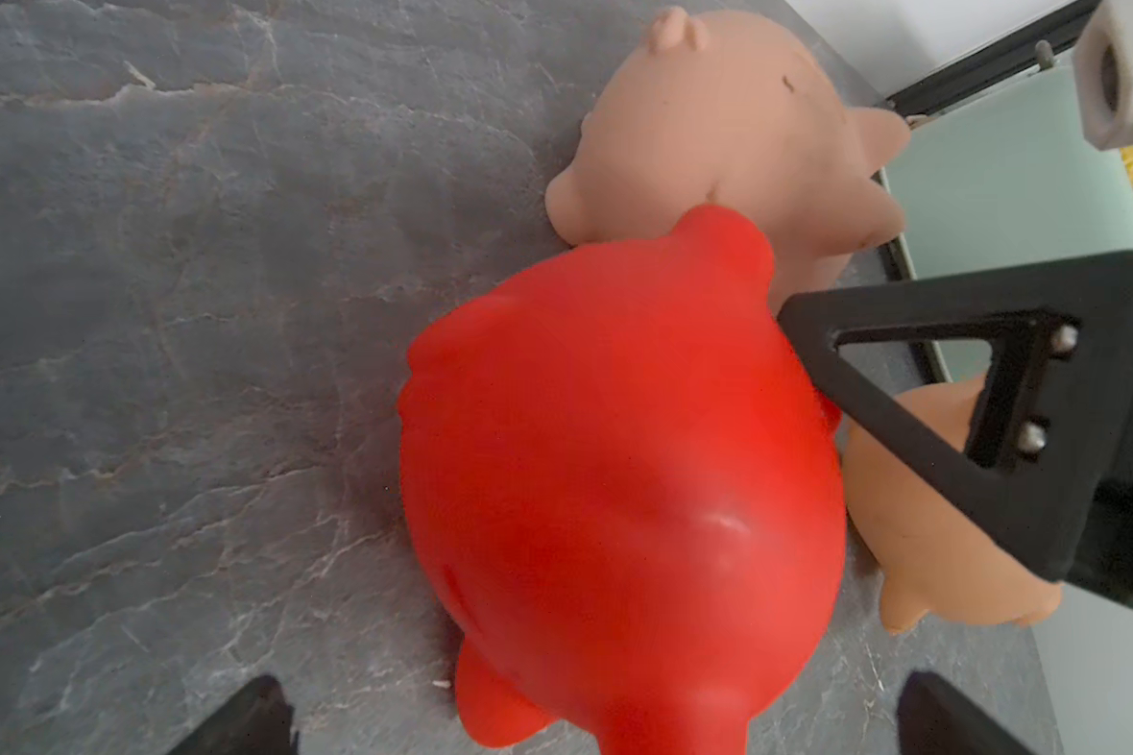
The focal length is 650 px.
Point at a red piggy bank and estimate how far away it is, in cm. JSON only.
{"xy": [619, 471], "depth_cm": 11.8}
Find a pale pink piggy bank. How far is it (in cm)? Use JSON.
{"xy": [722, 123], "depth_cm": 20.7}
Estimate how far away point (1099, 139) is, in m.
0.18
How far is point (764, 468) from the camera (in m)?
0.12
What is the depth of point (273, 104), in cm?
18.4
